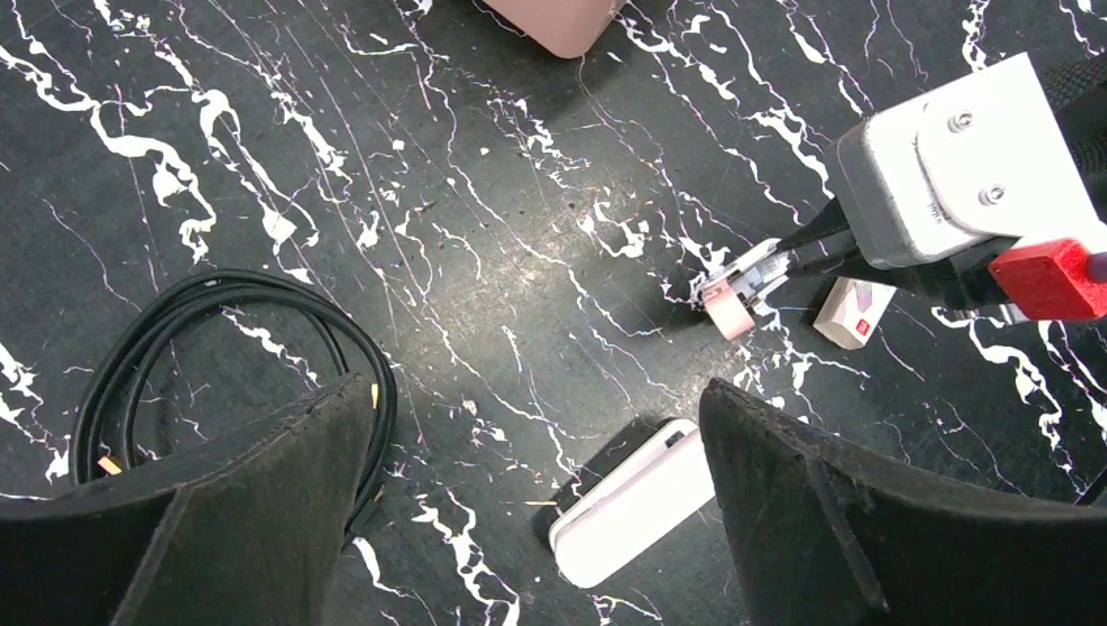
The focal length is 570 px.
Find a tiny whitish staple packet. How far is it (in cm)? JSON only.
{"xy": [859, 299], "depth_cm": 33.1}
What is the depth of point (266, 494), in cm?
9.3
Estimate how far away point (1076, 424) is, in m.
0.370
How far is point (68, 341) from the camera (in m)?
0.285
